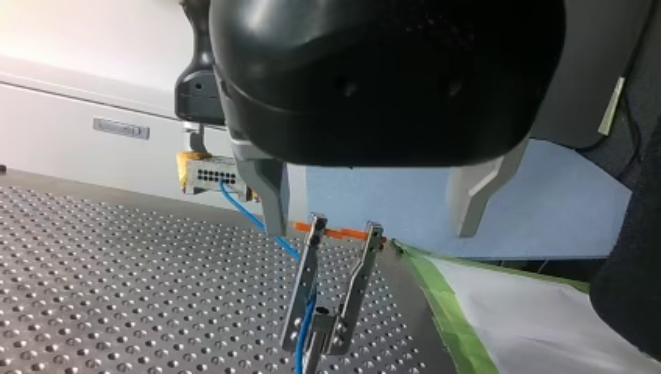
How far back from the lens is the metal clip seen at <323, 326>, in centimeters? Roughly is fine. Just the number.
21
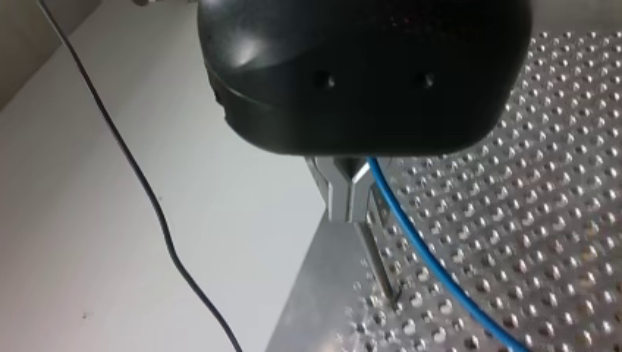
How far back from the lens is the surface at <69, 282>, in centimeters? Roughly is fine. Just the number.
134
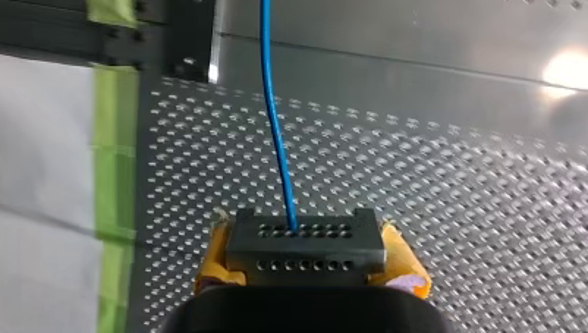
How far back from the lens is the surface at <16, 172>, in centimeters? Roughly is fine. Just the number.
55
